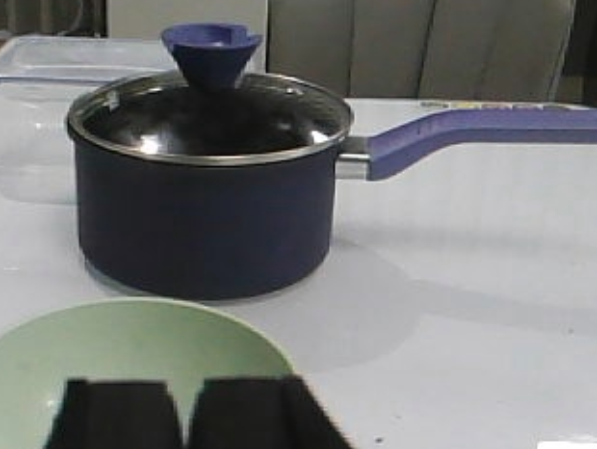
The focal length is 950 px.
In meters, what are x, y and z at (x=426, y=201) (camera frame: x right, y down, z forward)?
(0.092, -0.017, 0.710)

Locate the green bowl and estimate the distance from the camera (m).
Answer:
(114, 340), 0.430 m

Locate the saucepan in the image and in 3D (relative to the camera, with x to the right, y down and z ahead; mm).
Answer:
[208, 187], at (-48, -20, 506)

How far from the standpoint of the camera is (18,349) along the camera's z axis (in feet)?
1.329

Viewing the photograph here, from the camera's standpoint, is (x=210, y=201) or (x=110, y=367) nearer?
(x=110, y=367)

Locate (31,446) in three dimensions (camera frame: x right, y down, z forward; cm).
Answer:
(-11.5, 9.6, 40.4)

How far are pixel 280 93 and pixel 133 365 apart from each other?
0.754ft

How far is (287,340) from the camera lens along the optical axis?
516 mm

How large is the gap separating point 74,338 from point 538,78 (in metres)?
1.178

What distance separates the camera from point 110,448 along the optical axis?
0.098m

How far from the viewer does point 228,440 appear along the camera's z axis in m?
0.104

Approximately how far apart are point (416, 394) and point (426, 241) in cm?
18.1

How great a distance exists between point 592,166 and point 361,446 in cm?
44.1

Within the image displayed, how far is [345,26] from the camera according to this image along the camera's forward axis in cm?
162.6

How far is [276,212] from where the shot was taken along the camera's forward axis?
530mm

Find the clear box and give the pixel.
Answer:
(66, 72)

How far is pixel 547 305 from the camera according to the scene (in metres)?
0.579

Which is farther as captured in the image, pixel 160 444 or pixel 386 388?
pixel 386 388

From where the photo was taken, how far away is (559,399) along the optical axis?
1.602 ft

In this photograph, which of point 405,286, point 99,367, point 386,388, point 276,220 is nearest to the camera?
point 99,367
